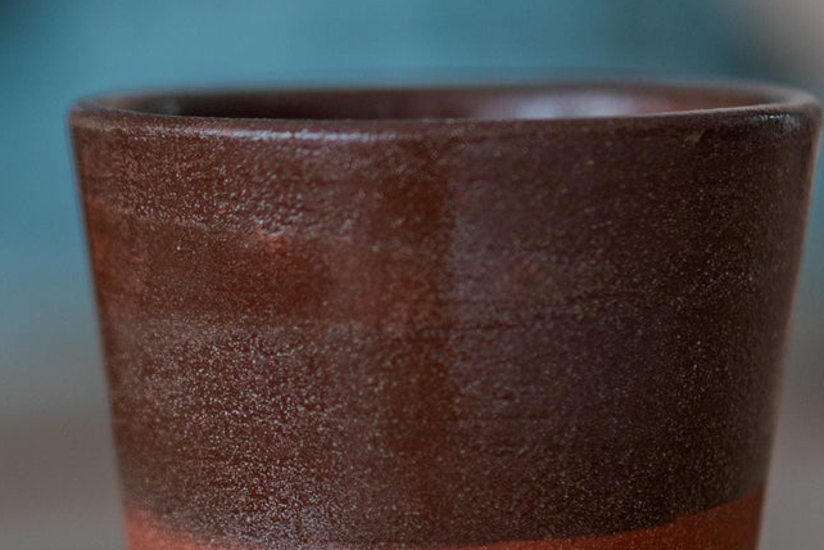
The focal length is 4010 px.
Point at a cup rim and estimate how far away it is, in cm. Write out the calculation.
Pixel: (453, 108)
Edges: (69, 115), (815, 103)
Apparent size = sqrt((815 - 69)^2 + (115 - 103)^2) = 746 px
Actual size ≈ 7.5 cm
Depth = focal length * actual size / apparent size = 4010 * 7.5 / 746 = 40.3 cm
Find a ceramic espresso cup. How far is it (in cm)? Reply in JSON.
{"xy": [446, 429], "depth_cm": 36.8}
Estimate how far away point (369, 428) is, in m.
0.37
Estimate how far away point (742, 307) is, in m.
0.38
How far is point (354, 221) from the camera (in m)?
0.36
